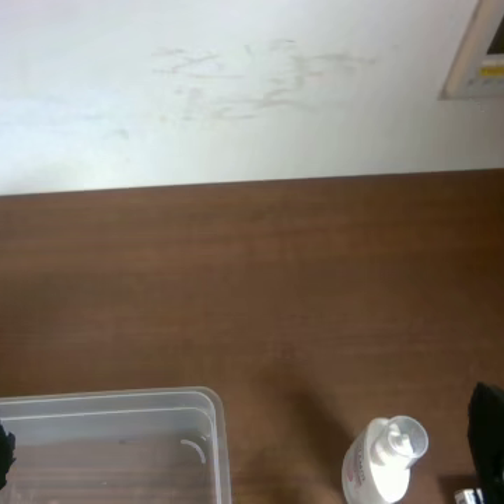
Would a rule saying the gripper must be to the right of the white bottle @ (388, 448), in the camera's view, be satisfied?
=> no
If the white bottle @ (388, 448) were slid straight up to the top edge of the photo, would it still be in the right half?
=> yes
